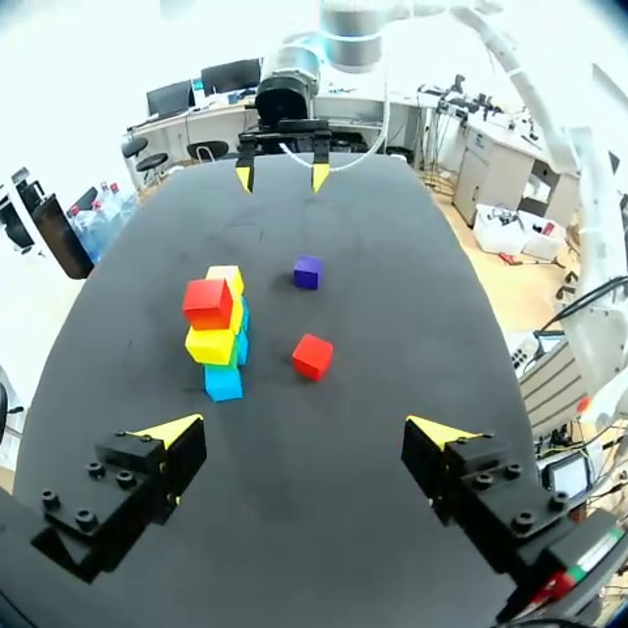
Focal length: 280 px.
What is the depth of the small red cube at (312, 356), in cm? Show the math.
Physical span ≈ 3.6 cm
Edge pixels: (296, 349), (329, 365)
Span in the image = √((329 − 296)² + (365 − 349)²) = 37 px
Distance from the camera = focal length × physical span / span in the image = 280 × 3.6 / 37 = 27.2 cm
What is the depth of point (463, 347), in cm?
29.3
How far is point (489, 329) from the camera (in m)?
0.305
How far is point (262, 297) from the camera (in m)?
0.353
